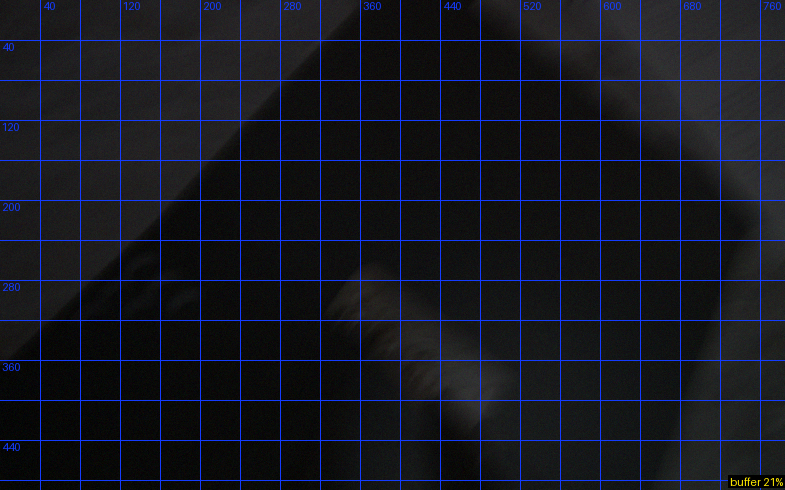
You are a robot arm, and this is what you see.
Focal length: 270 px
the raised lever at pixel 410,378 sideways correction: 1.3 cm right
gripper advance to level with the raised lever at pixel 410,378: 2.6 cm
